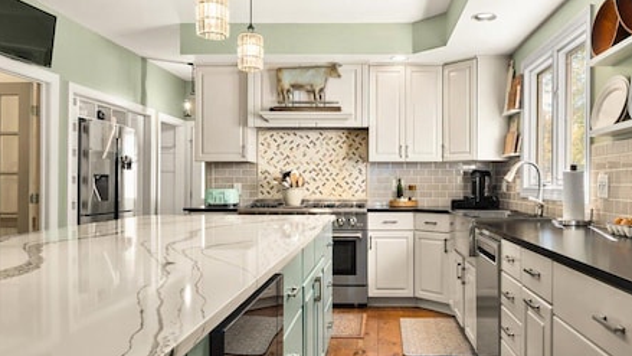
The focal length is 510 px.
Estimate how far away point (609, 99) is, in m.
2.53
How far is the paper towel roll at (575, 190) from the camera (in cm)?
266.6
